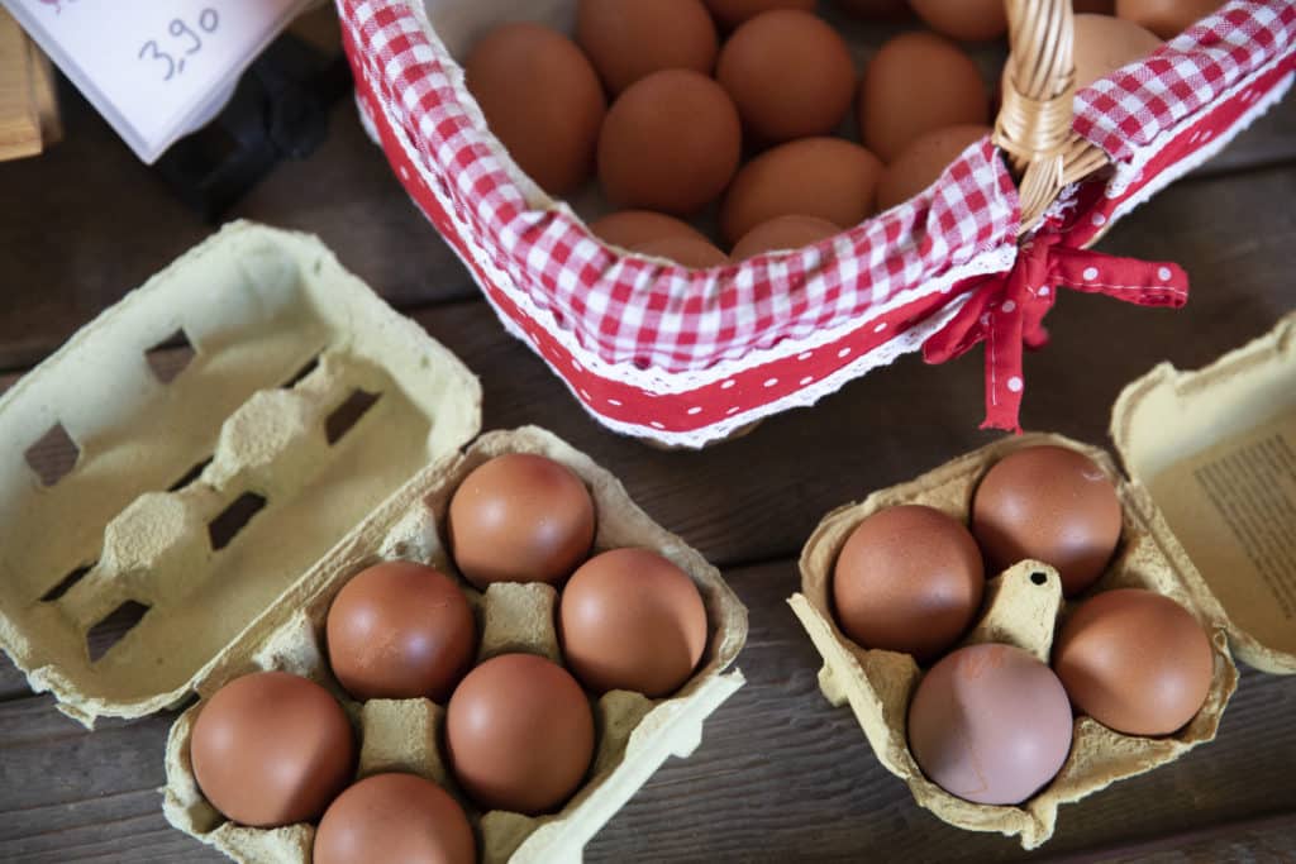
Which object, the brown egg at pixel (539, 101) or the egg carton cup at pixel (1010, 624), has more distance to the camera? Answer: The brown egg, it's more distant.
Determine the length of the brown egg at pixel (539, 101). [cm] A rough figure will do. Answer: 6 cm, roughly.
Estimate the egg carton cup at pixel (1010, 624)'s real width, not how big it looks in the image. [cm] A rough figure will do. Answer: I'd estimate 11 cm.
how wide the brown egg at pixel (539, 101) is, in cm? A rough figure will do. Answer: 4 cm, roughly.
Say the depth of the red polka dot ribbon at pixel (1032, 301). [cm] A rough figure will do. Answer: Looks like 52 cm.
